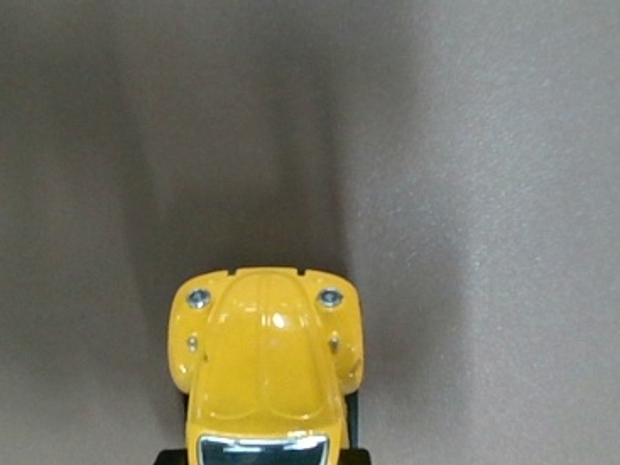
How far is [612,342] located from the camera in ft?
0.55

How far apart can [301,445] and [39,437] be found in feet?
0.28

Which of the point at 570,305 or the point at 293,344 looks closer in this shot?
the point at 293,344

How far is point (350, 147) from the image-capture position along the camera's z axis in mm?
160

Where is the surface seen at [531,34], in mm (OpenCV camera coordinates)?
(52, -46, 153)

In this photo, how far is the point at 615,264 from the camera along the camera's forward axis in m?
0.16

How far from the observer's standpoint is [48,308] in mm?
170

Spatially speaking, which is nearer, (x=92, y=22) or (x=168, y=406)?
(x=92, y=22)

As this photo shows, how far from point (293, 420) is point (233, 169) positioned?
62mm

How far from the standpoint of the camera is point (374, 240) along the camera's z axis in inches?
6.46

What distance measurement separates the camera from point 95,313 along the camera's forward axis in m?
0.17

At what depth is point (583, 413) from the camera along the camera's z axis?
17.2cm

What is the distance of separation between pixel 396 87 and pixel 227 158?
4.4 centimetres

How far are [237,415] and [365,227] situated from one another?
0.184 ft

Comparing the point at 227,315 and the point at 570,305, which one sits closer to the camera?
the point at 227,315

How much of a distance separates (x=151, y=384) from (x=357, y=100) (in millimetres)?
91

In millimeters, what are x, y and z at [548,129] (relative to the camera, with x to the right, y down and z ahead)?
(57, -25, 157)

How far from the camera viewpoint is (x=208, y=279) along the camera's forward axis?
14.9 centimetres

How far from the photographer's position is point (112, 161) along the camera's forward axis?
162 millimetres

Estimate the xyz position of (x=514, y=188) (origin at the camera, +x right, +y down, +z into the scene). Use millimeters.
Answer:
(50, -11, 160)

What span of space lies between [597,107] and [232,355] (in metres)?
0.10
